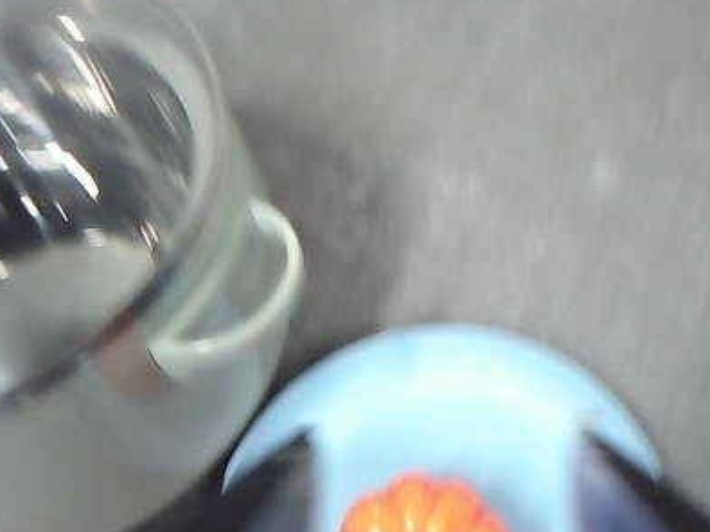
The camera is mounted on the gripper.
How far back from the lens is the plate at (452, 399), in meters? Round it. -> 0.39 m.
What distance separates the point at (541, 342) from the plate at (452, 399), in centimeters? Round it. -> 6 cm.
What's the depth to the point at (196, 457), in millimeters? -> 351 mm.
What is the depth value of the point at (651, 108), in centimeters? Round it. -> 49 cm.
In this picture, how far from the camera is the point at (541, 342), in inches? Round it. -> 16 in.
